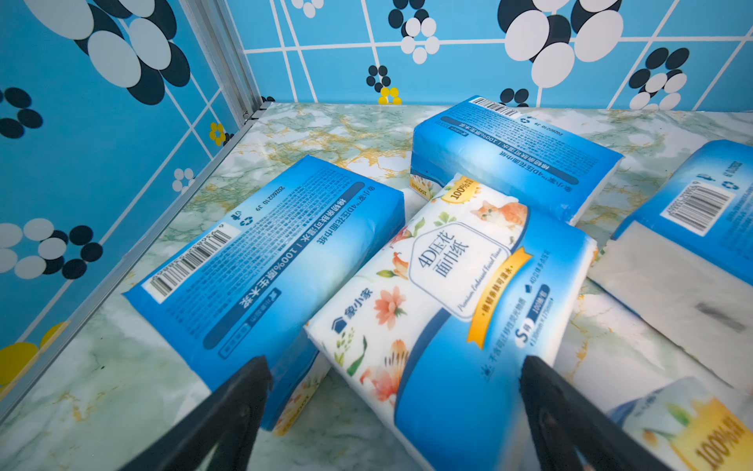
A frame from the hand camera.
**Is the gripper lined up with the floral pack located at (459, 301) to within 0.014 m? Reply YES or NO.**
NO

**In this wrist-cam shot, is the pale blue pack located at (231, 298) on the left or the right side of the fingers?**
Left

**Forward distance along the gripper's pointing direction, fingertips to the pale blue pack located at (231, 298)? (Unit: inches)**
~1.3 in

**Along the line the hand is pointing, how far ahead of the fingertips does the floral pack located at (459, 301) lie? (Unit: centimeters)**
~2.7 cm

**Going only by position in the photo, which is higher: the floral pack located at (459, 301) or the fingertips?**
The floral pack located at (459, 301)

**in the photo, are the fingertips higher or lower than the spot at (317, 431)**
Higher

